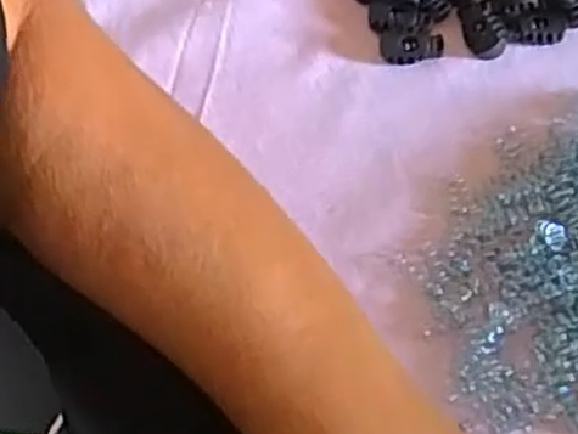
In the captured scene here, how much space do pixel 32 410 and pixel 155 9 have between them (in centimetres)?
21.6

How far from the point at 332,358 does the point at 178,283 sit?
2.12 inches

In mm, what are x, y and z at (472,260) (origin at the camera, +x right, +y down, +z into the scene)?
(73, 18, 342)

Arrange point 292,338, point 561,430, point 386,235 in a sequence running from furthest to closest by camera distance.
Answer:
1. point 386,235
2. point 561,430
3. point 292,338

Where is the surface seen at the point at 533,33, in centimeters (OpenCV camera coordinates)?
(10.9, -8.2, 37.9)

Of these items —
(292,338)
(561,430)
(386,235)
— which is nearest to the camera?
(292,338)

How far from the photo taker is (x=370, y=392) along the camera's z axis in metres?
0.270

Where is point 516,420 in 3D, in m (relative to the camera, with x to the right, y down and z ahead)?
(0.084, 0.075, 0.319)

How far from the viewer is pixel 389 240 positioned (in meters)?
0.352

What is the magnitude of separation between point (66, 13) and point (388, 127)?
0.145m

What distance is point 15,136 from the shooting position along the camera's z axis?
27.5cm

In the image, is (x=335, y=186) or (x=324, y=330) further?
(x=335, y=186)

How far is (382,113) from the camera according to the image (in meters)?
0.378

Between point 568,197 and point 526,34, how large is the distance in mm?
85

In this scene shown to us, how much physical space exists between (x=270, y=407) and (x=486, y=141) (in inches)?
6.23

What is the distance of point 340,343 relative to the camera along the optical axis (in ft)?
0.902

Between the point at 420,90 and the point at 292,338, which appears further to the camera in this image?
the point at 420,90

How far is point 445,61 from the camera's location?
383 mm

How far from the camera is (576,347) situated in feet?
1.052

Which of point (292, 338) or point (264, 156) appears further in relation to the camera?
point (264, 156)

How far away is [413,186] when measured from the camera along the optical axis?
361 mm

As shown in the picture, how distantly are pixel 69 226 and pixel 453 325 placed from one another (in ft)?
0.488

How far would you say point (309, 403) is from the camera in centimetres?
26.9
